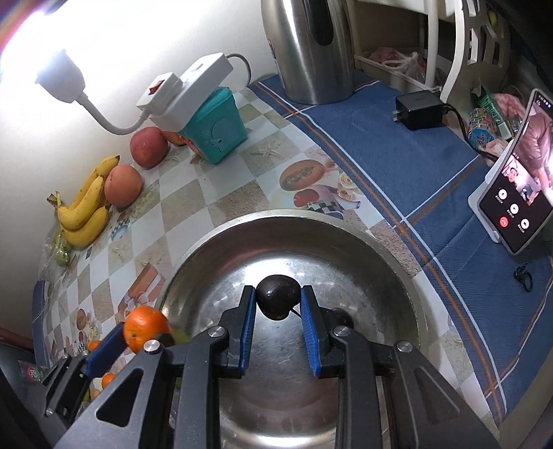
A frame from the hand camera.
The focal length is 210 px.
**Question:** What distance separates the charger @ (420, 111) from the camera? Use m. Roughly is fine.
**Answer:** Approximately 0.19 m

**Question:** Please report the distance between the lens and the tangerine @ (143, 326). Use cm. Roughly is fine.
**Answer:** Approximately 11 cm

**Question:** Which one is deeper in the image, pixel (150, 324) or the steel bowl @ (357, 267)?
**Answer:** The steel bowl @ (357, 267)

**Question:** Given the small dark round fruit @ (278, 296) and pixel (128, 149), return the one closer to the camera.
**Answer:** The small dark round fruit @ (278, 296)

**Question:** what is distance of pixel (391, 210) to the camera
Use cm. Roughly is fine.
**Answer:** Approximately 19 cm

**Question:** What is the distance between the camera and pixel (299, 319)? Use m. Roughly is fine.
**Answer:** Approximately 0.17 m

